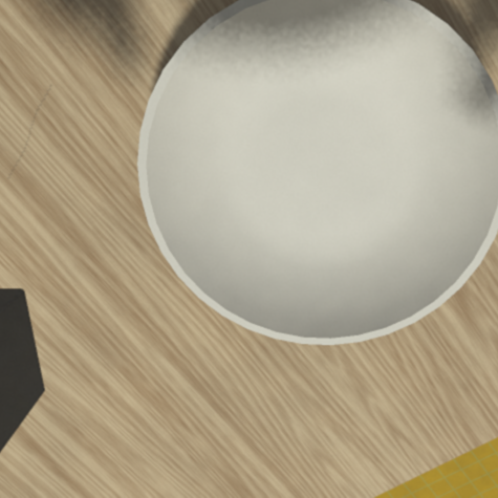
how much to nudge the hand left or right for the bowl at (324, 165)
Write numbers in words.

Six millimetres to the right

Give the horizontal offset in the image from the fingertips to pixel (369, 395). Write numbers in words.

Twenty-eight millimetres to the right

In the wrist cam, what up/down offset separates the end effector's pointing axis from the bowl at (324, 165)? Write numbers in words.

Eight millimetres up

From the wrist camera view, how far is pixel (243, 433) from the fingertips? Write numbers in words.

One hundred seventy-four millimetres

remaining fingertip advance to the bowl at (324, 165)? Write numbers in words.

One hundred thirteen millimetres

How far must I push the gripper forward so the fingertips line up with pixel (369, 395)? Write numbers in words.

One hundred fifteen millimetres

